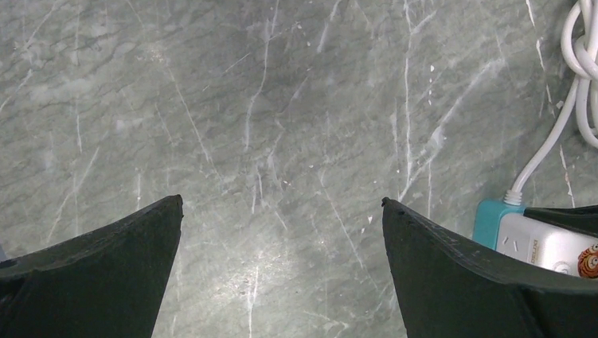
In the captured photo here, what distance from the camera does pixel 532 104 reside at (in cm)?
31.5

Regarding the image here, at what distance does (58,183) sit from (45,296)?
269 millimetres

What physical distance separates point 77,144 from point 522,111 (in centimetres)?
39.5

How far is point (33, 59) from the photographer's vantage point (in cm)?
27.5

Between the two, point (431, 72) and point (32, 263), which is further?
point (431, 72)

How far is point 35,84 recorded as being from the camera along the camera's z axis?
27.7 centimetres

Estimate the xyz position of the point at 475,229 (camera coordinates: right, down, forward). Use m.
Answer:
(0.164, 0.056, 0.320)

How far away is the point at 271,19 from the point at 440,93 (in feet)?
0.531

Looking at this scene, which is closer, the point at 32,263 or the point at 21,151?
the point at 32,263

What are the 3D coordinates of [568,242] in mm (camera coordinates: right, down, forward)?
(184, 50, 235)

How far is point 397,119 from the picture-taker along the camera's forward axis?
0.306m

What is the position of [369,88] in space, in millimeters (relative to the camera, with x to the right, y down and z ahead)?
(62, -70, 301)

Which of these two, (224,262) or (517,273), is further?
(224,262)

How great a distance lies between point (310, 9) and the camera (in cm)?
28.8

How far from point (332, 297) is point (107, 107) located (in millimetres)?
260

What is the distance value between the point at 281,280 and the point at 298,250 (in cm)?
3.2

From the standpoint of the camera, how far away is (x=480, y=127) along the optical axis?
0.313 meters

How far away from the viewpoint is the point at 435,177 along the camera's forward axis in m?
0.315

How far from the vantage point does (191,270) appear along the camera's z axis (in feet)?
1.008

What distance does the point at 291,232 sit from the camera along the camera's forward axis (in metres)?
0.310

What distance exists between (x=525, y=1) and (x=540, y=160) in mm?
144
